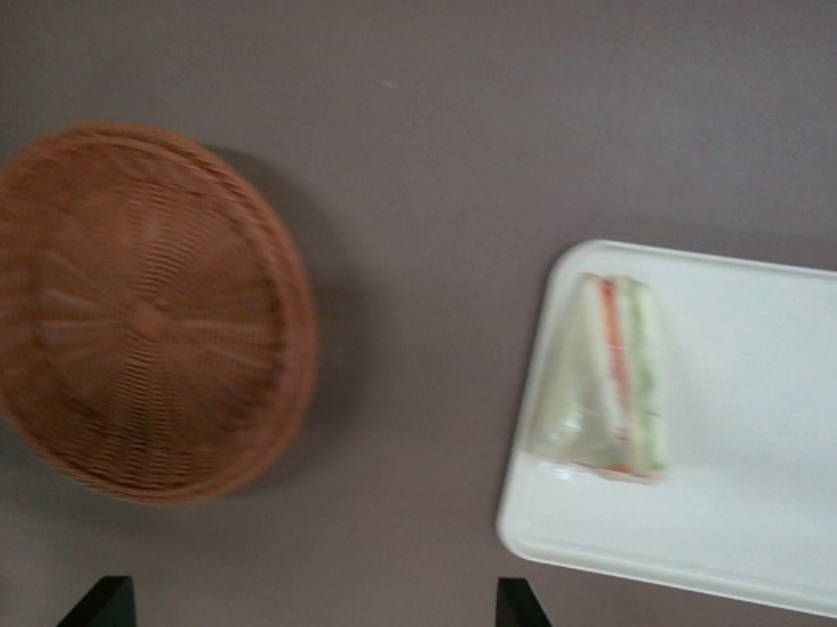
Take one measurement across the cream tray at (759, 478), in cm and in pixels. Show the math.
Actual size ≈ 26.6 cm
Edge pixels: (680, 587), (742, 261)
Apparent size = √((742 - 680)² + (587 - 261)²) = 332 px
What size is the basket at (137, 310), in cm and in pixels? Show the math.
Actual size ≈ 29.0 cm
Edge pixels: (20, 154), (260, 474)
Apparent size = √((260 - 20)² + (474 - 154)²) = 400 px
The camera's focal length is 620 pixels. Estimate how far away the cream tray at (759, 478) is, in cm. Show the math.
Distance = focal length × actual size / apparent size = 620 × 26.6 / 332 = 49.7 cm
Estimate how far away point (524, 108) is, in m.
0.423
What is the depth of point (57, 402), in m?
0.529
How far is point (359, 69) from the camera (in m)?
0.432
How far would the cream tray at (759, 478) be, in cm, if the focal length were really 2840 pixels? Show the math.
Distance = focal length × actual size / apparent size = 2840 × 26.6 / 332 = 227.5 cm
